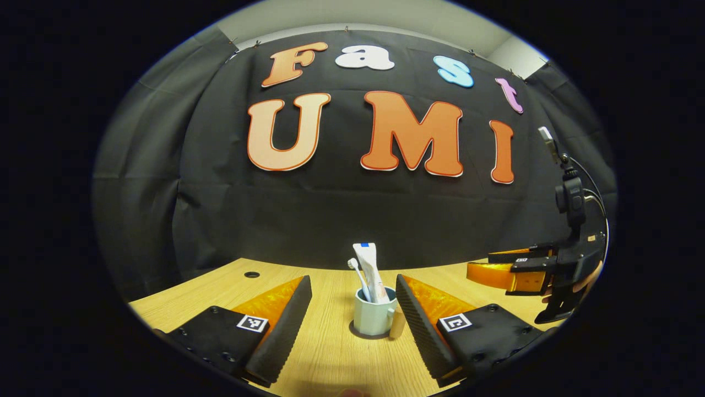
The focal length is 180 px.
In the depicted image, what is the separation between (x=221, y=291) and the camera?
367 mm

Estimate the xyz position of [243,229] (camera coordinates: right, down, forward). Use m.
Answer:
(-0.450, 0.124, 0.623)

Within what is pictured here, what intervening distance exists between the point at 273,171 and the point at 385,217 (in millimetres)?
447

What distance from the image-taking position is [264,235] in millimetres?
634

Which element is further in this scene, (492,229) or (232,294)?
(492,229)

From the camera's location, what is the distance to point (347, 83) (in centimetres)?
52.2

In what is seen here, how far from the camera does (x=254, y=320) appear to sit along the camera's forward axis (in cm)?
6.2

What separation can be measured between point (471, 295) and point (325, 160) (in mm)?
734

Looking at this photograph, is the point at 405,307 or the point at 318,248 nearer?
the point at 405,307

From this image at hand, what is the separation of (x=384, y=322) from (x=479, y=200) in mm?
669

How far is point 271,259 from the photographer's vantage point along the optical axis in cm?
66.5

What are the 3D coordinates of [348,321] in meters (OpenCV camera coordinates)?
(-0.009, 0.341, 0.350)

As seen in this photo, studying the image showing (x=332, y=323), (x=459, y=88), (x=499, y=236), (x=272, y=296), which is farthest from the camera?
(x=499, y=236)

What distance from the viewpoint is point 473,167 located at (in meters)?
0.590

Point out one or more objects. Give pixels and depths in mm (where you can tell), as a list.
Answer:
- white toothpaste tube (370, 270)
- wooden desktop (330, 359)
- pale blue-grey cup (373, 317): 280 mm
- dark round coaster (359, 334): 297 mm

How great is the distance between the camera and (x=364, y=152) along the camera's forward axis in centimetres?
57.4

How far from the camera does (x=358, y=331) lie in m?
0.306

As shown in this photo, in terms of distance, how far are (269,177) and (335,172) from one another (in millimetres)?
244
